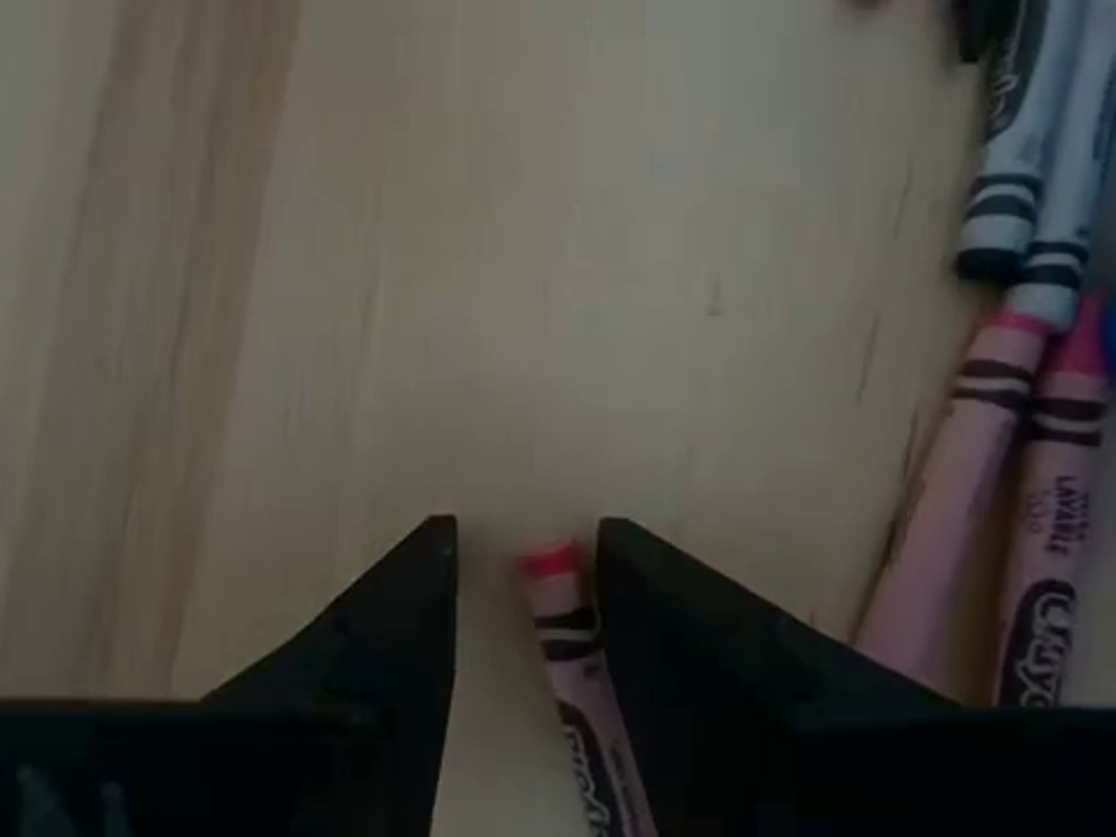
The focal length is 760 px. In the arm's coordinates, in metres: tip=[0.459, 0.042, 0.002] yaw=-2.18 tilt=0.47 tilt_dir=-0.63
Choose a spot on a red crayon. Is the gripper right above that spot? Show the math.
Red crayon: pixel (566, 663)
Going straight down, the gripper lands at: (534, 556)
Gap right in the image ~ 0.004 m
Gap up in the image ~ -0.016 m
Image right, in the arm's axes = (cos(yaw), sin(yaw)) = (cos(-2.18), sin(-2.18)) = (-0.572, -0.820)
Image up, in the arm's axes = (-sin(yaw), cos(yaw)) = (0.820, -0.572)
Move = gap right * image right + gap up * image up = 0.004 * (-0.572, -0.820) + (-0.016) * (0.820, -0.572) = (-0.015, 0.006) m
Target = tip + move = (0.459, 0.042) + (-0.015, 0.006) = (0.444, 0.048) m
Distance to move = sqrt((-0.015)**2 + 0.006**2) = 0.016 m
Lined up (within 0.02 m)? 0.016 < 0.02, so yes
